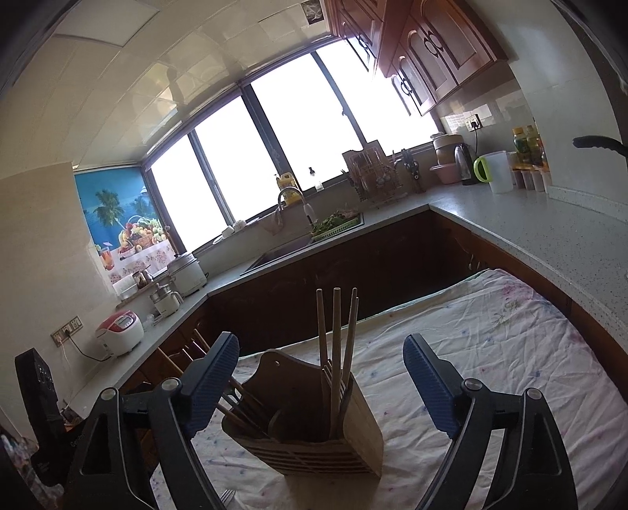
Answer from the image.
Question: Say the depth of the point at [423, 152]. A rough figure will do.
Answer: 1.4 m

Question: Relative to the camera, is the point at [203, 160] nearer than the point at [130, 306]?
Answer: No

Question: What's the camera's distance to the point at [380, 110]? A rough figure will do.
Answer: 1.5 m

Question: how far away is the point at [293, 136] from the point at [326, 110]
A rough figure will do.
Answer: 0.3 m

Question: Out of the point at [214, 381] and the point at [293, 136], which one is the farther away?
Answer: The point at [293, 136]

